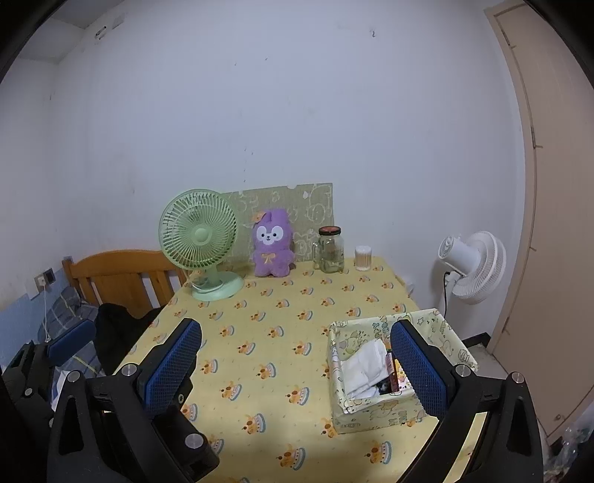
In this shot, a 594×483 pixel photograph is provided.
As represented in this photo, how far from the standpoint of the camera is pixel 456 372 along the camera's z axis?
0.062m

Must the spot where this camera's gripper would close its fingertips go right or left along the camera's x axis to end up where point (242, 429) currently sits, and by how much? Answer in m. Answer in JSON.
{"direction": "left", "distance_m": 0.080}

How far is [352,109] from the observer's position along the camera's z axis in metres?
0.652

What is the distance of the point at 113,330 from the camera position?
2.216 ft

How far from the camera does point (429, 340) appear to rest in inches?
13.17

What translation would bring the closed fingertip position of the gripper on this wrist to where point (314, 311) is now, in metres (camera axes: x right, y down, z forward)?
(0.046, 0.099, 0.423)

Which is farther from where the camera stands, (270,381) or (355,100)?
(355,100)

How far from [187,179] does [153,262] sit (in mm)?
375

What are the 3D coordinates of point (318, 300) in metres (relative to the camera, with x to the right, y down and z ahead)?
(0.060, 0.117, 0.594)

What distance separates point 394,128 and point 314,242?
52.2 centimetres

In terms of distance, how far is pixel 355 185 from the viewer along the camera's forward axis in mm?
753

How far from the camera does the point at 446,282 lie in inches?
28.49

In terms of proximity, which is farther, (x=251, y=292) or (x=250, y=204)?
(x=250, y=204)

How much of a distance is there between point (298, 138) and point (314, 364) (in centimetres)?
66.9

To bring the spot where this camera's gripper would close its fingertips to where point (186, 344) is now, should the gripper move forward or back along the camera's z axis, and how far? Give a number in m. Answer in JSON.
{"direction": "back", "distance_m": 0.039}

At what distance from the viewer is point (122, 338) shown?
27.30 inches

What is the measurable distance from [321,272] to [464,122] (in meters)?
0.870

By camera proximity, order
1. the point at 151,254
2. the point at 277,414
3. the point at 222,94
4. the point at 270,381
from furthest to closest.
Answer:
the point at 151,254 > the point at 222,94 > the point at 270,381 > the point at 277,414

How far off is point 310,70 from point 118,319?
121.4 cm

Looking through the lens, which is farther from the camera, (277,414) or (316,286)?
(316,286)

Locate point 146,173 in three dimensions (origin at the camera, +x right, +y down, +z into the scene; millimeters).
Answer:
(-585, -323, 719)

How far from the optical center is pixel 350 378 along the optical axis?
30.1 cm

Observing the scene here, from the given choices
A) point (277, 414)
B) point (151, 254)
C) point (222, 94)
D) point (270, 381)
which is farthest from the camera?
point (151, 254)

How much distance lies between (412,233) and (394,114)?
46.2 cm

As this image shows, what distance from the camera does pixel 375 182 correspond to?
747 mm

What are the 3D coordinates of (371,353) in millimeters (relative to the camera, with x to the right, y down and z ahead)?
(112, 145, 306)

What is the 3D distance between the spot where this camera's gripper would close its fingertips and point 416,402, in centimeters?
22.6
